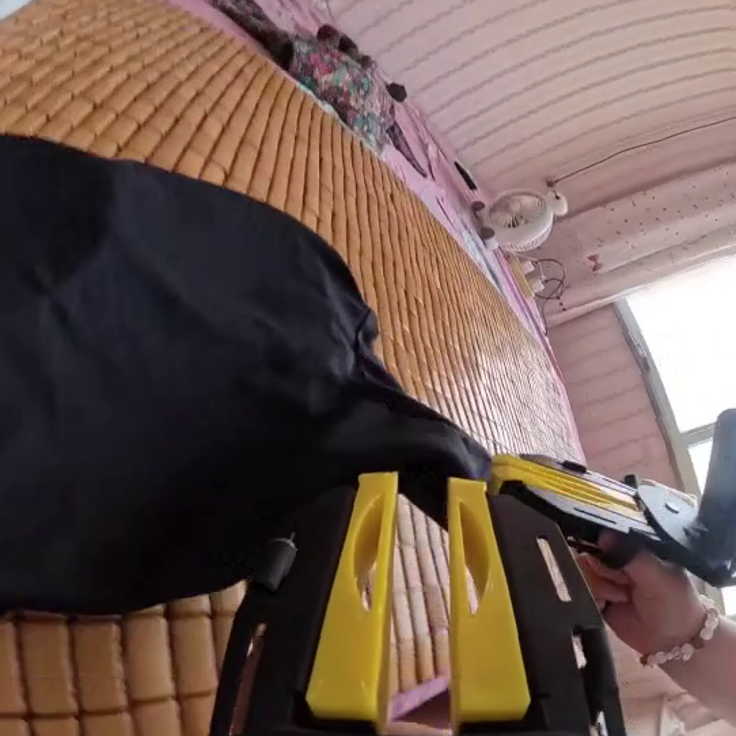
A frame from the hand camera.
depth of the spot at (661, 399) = 165.8 centimeters
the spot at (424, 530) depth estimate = 33.1 centimeters
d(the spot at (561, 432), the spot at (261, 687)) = 122.5 centimeters
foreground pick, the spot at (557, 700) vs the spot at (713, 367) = the spot at (557, 700)
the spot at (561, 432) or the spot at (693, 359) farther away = the spot at (693, 359)
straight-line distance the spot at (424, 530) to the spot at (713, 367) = 224.9 centimeters
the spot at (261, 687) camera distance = 5.2 centimeters
